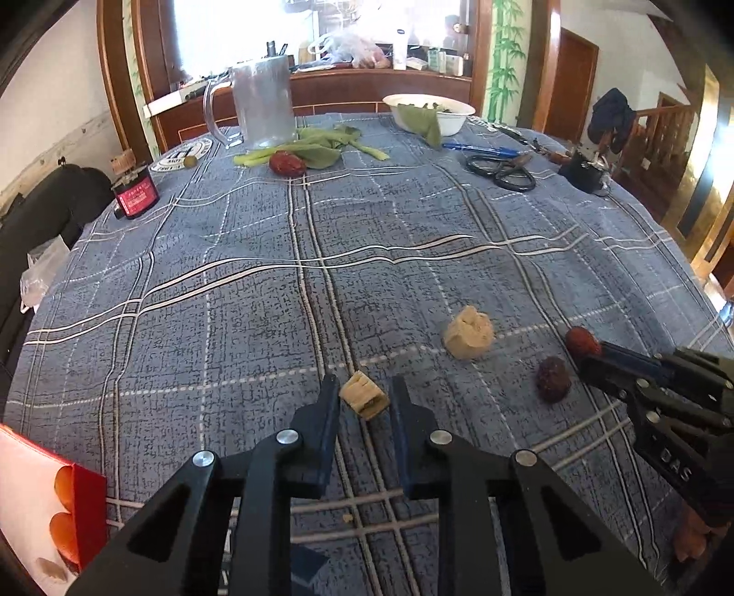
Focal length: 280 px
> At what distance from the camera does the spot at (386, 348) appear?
14.9 centimeters
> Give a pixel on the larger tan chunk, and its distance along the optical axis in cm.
(469, 333), 14.1 centimeters
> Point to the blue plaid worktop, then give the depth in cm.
(275, 294), 17.4 centimeters
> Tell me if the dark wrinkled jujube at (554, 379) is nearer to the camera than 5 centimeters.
nope
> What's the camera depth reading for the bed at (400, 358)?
not in the image
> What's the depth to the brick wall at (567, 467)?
can't see any brick wall
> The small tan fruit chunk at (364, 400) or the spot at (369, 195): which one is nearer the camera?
the small tan fruit chunk at (364, 400)
